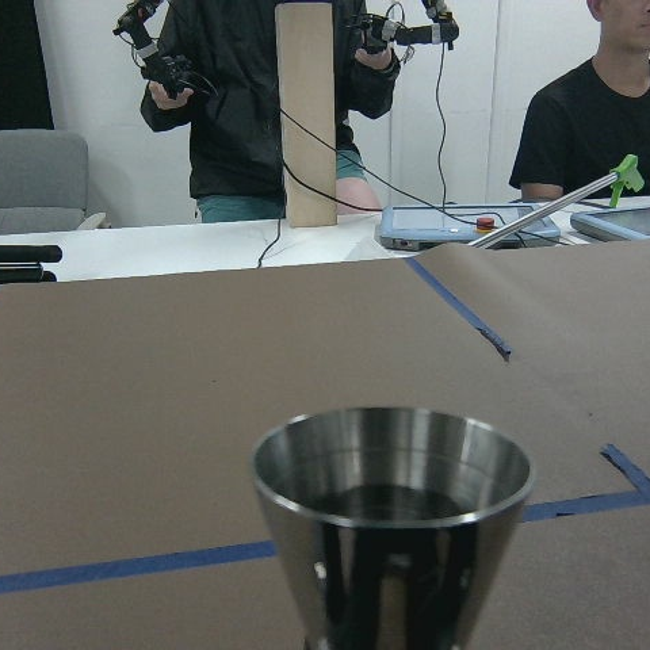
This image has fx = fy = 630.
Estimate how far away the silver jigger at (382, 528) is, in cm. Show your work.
Physical size ~ 6.8 cm
Opposite edges: (270, 528), (512, 528)
Size in pixels = 512 - 270 = 242 px
Depth = focal length * physical size / size in pixels = 630 * 6.8 / 242 = 17.7 cm
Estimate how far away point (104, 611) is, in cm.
23.3
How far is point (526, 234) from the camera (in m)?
1.02
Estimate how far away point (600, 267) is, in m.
0.60
